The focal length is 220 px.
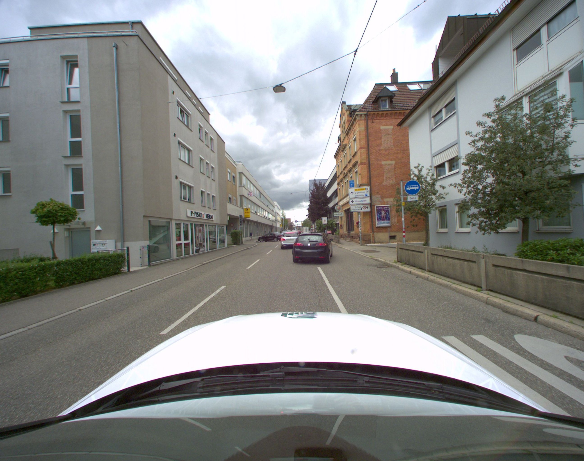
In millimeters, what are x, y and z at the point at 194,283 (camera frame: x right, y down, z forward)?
(-3380, 1791, 7282)

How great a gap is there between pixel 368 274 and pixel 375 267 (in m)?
1.39

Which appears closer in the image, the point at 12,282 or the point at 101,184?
the point at 12,282

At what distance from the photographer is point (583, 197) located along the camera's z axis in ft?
19.4

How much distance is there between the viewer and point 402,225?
19.3 metres

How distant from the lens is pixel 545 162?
5573 mm

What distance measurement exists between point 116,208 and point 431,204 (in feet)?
56.0

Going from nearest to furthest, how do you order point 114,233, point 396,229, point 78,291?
point 78,291, point 114,233, point 396,229

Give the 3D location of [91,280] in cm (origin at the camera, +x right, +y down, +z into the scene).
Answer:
(-735, 181, 785)

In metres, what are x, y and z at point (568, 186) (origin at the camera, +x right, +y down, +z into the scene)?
(6.74, -1.04, 5.40)

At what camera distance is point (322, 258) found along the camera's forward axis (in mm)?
9356

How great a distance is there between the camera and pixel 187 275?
9120 mm

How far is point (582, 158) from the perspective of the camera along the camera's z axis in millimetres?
5812

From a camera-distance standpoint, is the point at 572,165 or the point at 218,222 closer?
the point at 572,165

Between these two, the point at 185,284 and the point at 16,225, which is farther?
the point at 16,225

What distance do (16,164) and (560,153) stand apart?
72.6ft

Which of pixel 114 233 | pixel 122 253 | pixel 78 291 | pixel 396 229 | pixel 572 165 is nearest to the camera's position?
pixel 572 165

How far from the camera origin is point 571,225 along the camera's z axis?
6215 millimetres

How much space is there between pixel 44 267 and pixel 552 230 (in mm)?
15191

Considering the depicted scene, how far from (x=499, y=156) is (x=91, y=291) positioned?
40.1ft

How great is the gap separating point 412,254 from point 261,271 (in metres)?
5.62

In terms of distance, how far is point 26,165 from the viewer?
11.2m

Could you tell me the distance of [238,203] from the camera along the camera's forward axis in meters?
37.9
